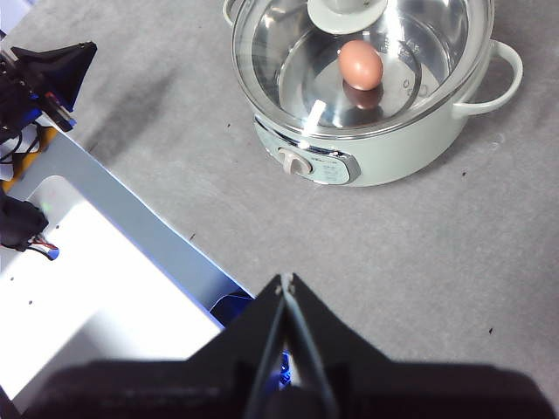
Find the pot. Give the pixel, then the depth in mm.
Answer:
(384,144), 350 mm

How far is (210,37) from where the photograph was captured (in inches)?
23.27

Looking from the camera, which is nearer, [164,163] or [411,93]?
[411,93]

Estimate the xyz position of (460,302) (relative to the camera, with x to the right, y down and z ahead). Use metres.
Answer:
(0.177, 0.096, 0.402)

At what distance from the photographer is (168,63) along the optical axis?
0.595 m

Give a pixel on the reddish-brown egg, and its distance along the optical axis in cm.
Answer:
(360,64), 42.3 cm

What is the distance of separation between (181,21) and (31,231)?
1.248 feet

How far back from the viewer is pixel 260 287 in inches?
17.98

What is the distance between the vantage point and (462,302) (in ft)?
1.319

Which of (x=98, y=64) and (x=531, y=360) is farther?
(x=98, y=64)

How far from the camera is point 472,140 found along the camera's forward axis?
451 mm

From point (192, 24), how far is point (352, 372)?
2.126ft

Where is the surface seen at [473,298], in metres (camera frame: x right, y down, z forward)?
(0.190, 0.091, 0.401)

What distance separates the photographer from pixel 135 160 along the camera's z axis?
554 mm

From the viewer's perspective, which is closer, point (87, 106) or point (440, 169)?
point (440, 169)

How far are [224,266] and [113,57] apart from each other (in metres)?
0.397

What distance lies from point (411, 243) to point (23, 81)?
1.508 feet

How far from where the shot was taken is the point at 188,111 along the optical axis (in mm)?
560

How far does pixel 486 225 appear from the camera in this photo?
419mm
